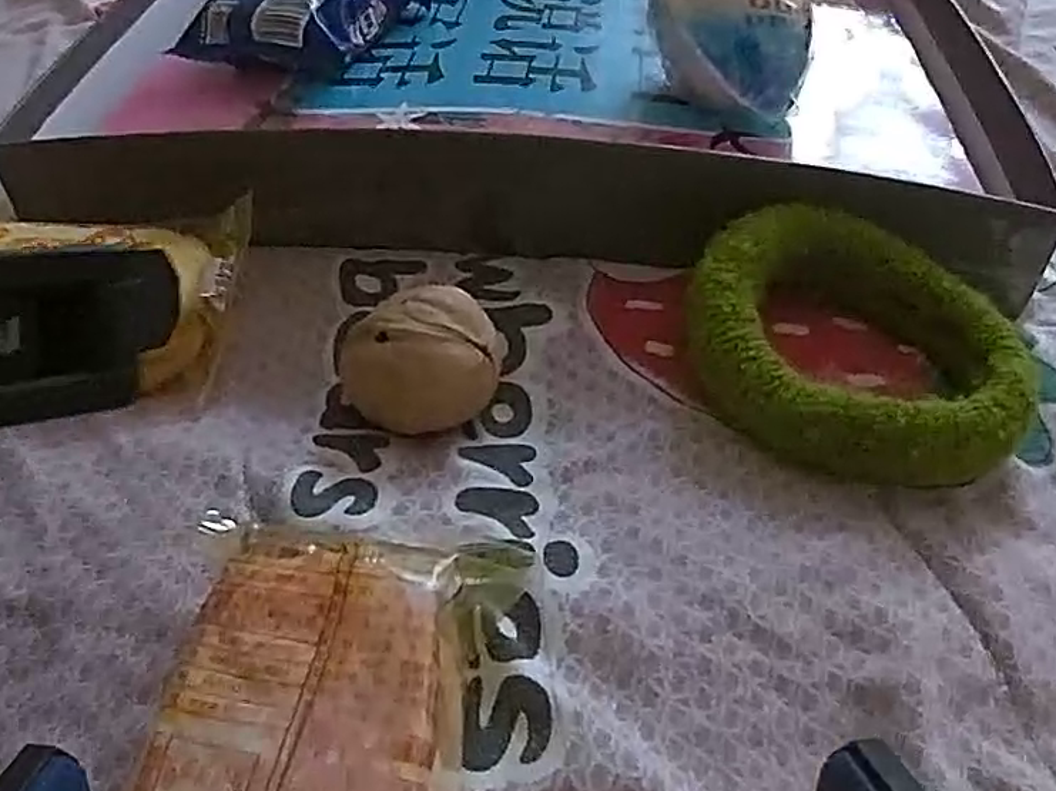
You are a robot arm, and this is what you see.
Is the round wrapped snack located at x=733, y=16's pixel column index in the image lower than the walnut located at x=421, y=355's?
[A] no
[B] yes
A

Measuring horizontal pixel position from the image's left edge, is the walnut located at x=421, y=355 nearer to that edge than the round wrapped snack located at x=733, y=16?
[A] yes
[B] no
A

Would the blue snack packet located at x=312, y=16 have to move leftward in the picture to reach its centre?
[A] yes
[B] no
B

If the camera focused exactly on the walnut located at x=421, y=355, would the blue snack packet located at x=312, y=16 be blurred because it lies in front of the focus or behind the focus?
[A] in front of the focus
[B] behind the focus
B

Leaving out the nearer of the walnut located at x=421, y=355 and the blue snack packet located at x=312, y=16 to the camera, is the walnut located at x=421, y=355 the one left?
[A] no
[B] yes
A

